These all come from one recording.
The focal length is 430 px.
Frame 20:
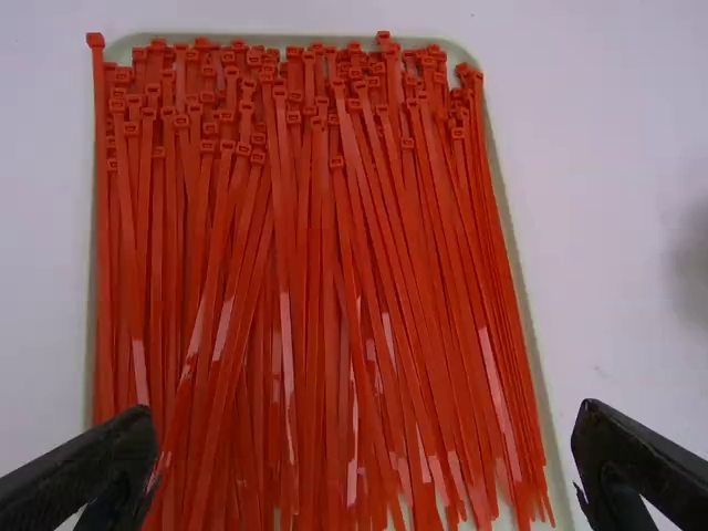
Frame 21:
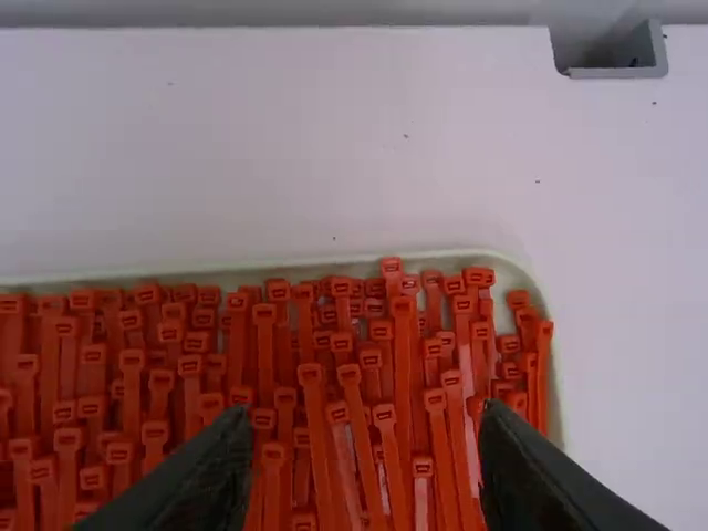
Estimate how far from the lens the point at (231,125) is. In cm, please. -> That's 20 centimeters.
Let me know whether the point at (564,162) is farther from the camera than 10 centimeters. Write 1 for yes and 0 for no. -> 1
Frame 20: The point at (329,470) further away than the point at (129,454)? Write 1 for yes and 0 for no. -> 1
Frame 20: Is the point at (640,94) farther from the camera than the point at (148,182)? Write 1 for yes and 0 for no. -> 1
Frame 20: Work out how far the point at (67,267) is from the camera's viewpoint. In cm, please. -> About 25 centimeters from the camera.
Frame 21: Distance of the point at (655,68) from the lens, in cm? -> Close to 24 centimeters.
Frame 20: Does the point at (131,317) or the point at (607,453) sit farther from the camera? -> The point at (131,317) is more distant.
